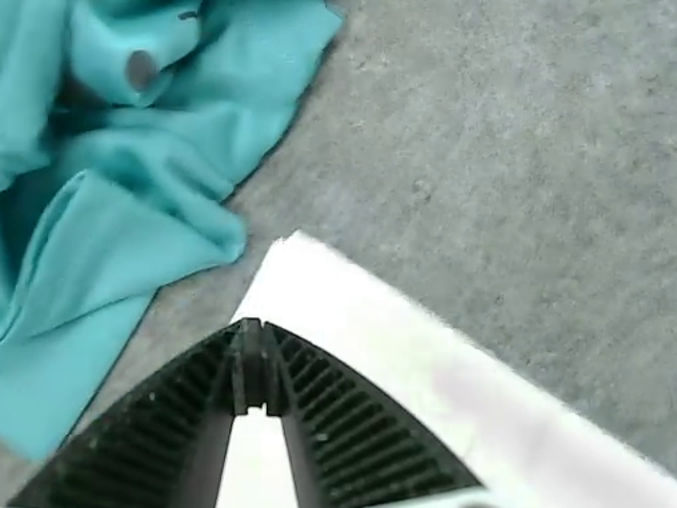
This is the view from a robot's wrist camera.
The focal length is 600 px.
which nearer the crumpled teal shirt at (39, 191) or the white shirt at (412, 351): crumpled teal shirt
